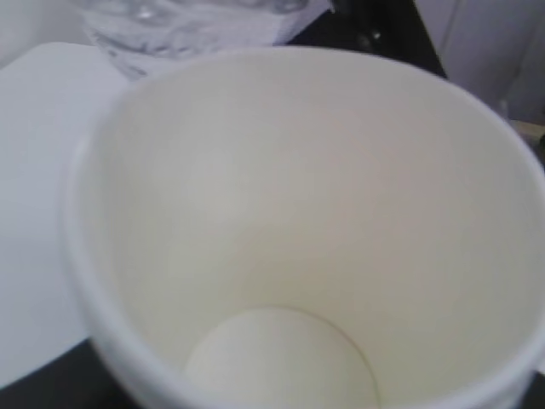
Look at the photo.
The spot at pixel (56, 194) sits 15.0 in from the camera.
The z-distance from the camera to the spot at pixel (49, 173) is 15.8 in.
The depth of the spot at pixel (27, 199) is 14.7 in.
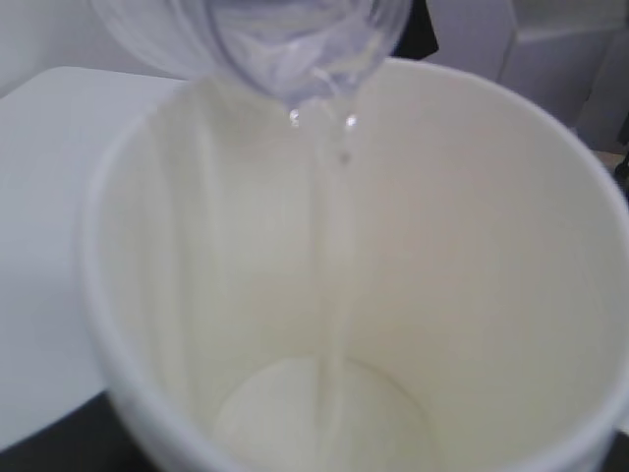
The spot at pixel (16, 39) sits 22.5 in from the camera.
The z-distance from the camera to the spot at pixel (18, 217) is 15.8 in.
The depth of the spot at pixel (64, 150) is 19.1 in.
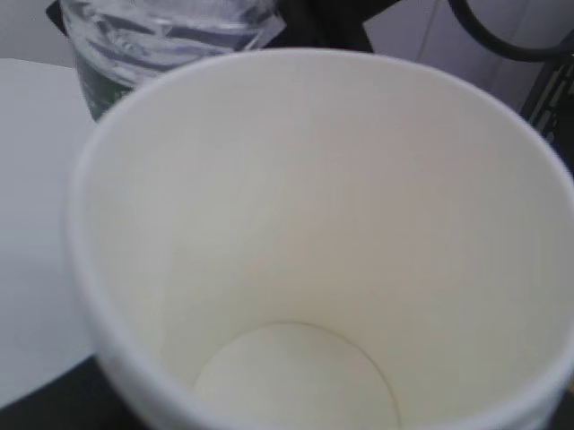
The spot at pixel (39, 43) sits 27.0 in from the camera.
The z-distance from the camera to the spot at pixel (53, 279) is 13.1 in.
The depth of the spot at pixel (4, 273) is 13.0 in.
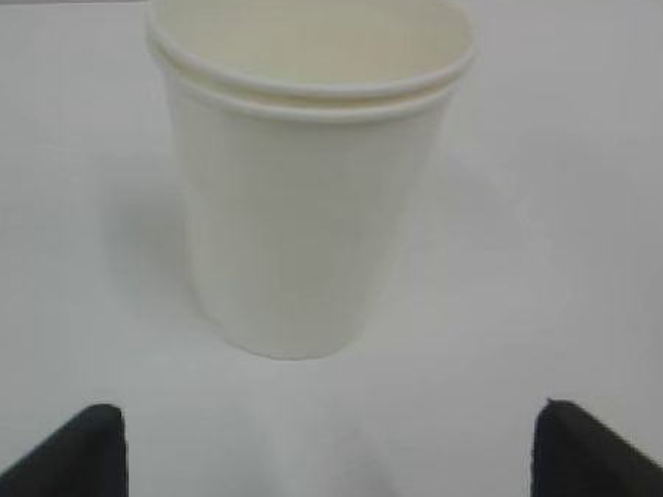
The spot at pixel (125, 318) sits 8.2 in from the camera.
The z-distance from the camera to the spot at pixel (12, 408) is 7.1 in.
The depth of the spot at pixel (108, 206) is 9.8 in.
